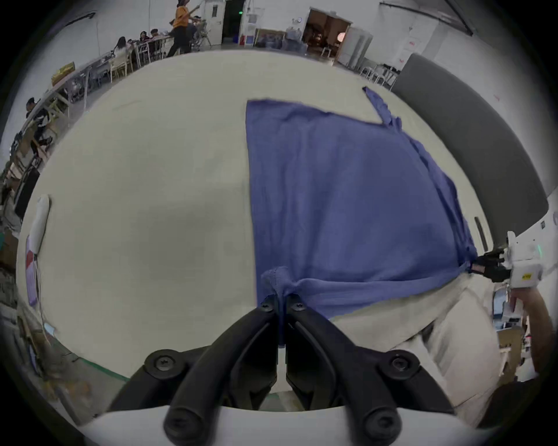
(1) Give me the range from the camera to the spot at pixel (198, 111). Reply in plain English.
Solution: Close to 10.3in.
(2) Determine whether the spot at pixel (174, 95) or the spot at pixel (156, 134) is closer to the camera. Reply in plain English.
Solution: The closer one is the spot at pixel (156, 134).
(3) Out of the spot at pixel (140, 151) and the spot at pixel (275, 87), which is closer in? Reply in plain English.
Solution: The spot at pixel (140, 151).
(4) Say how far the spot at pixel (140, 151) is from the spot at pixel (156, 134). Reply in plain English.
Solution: Straight line: 1.9in.
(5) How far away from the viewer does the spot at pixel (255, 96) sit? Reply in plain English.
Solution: Approximately 12.6in.
